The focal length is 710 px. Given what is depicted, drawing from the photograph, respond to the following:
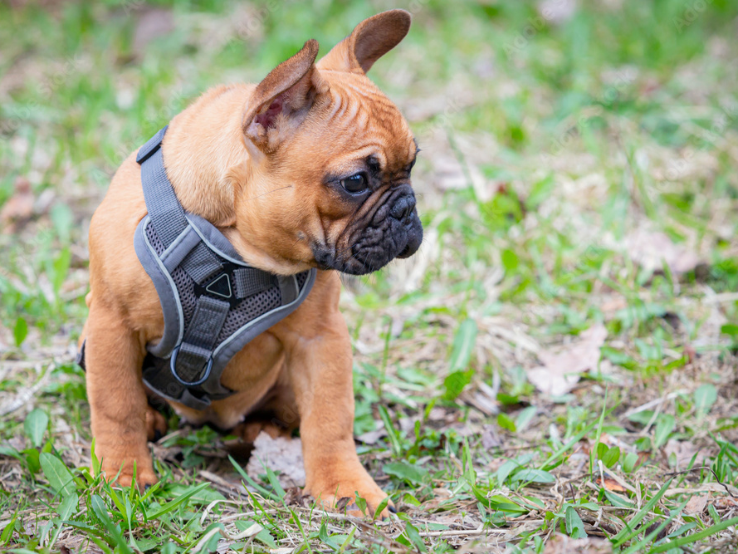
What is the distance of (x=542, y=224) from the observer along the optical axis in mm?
5863

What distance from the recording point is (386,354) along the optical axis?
4584 mm

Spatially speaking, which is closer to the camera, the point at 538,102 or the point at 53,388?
the point at 53,388

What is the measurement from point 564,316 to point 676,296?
0.87m

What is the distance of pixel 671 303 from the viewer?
5088mm

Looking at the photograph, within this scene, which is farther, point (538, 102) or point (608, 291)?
point (538, 102)

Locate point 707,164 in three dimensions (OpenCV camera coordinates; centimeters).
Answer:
(319, -105, 676)

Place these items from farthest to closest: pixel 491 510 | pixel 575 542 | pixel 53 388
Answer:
pixel 53 388
pixel 491 510
pixel 575 542

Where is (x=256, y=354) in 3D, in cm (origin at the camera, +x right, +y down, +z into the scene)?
(-57, 39, 358)

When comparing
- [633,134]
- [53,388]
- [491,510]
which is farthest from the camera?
[633,134]

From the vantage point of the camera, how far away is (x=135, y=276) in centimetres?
317

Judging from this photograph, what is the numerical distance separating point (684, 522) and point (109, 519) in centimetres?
242

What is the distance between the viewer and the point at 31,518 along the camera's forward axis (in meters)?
3.19

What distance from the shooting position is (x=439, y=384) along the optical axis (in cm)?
460

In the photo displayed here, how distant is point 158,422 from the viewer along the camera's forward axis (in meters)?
4.09

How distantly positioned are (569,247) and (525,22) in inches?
185

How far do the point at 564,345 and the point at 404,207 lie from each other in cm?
223

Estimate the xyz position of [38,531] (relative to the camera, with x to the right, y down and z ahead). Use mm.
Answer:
(-1403, 1082, 3013)

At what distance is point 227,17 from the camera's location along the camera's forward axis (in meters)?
8.86

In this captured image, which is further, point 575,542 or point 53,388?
point 53,388

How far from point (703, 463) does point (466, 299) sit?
6.13 ft

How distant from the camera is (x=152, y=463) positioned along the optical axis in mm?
3587

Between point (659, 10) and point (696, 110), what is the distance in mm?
2565
